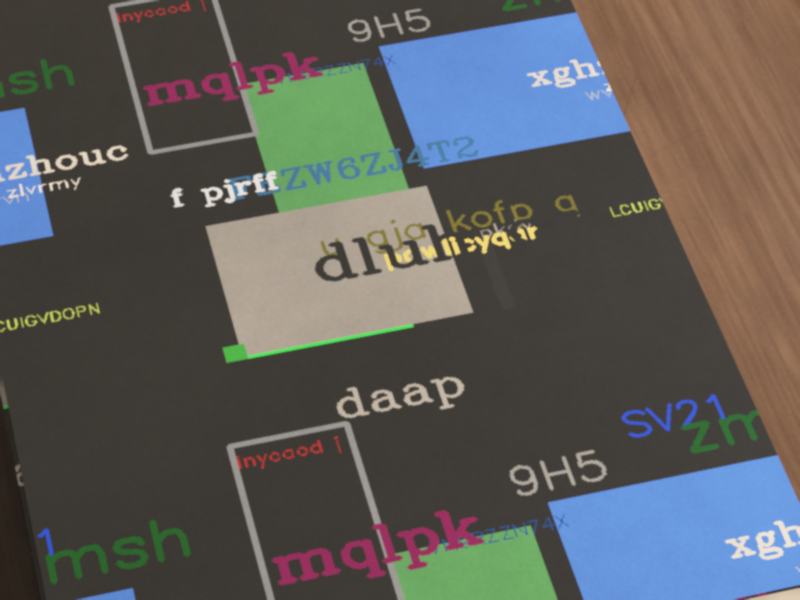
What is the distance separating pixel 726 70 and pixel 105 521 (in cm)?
22.4

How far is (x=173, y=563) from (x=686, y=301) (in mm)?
128

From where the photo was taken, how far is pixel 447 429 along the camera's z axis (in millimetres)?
523

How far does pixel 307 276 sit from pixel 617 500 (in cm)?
8.9

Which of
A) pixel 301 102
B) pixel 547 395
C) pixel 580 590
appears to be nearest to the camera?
pixel 580 590

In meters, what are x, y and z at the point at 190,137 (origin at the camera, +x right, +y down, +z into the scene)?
(-0.048, -0.037, 0.581)

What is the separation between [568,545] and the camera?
0.503 meters

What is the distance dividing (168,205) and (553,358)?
0.096m

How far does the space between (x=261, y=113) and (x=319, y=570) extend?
13.1 cm

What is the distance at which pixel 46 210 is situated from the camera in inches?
22.24

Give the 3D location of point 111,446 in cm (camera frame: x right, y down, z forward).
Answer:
(-5.9, 3.0, 52.0)

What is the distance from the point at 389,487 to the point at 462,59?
0.129 m

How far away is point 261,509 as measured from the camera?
1.669 ft

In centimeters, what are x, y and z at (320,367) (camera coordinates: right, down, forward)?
(-1.7, 1.4, 53.4)

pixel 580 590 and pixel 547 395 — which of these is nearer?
pixel 580 590

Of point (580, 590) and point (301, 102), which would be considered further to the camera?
point (301, 102)

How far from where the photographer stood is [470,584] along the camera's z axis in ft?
1.628

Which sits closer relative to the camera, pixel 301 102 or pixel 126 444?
pixel 126 444

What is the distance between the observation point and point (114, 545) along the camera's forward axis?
1.650ft

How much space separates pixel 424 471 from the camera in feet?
1.690

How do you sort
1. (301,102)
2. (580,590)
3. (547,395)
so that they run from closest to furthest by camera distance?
(580,590) < (547,395) < (301,102)

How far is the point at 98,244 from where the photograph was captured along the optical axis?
55.8 centimetres

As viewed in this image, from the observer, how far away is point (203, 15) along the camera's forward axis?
0.609 m
